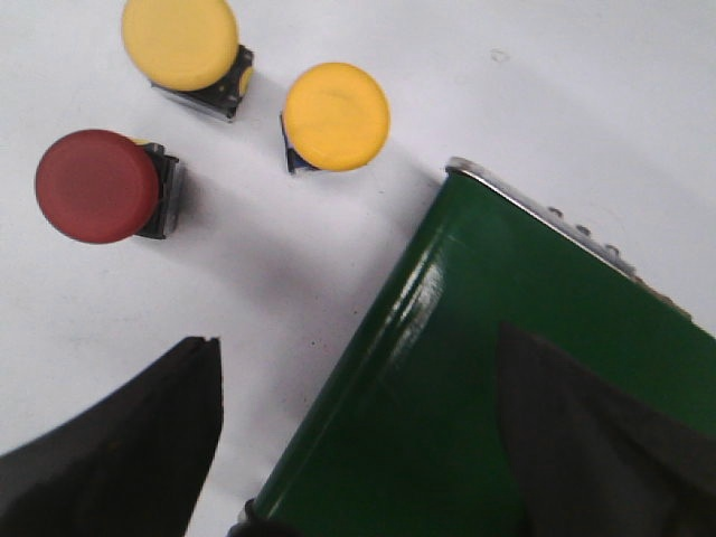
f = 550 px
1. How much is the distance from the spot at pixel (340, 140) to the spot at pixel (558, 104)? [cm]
14.4
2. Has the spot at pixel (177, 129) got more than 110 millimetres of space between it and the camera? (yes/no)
Yes.
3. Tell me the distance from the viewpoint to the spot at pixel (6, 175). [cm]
24.7
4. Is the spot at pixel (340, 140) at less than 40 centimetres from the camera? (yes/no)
Yes.
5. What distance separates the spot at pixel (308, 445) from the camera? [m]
0.203
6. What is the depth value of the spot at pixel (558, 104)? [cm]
28.2
